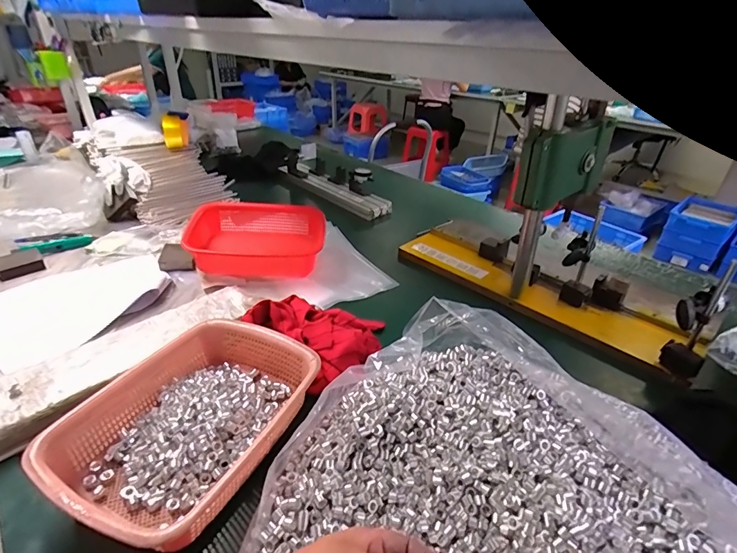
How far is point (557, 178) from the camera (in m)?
0.69
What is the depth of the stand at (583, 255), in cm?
77.1
